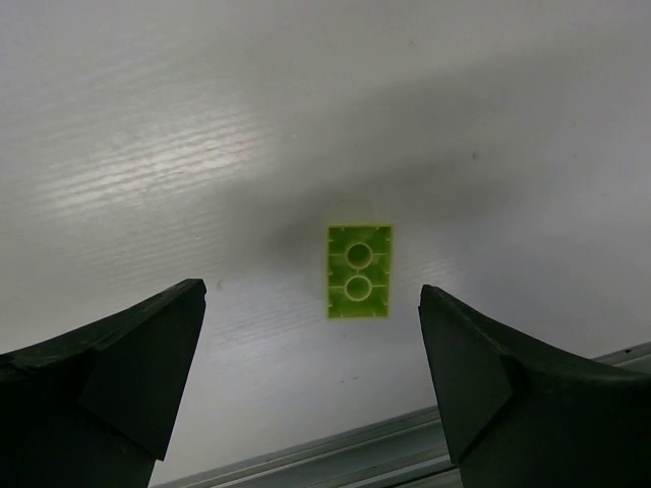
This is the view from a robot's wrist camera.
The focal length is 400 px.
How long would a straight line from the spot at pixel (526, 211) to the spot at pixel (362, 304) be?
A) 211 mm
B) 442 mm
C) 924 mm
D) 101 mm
D)
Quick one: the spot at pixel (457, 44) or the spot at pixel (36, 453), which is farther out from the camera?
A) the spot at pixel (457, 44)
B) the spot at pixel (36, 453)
A)
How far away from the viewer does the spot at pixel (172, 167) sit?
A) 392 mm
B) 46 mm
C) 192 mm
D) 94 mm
C)
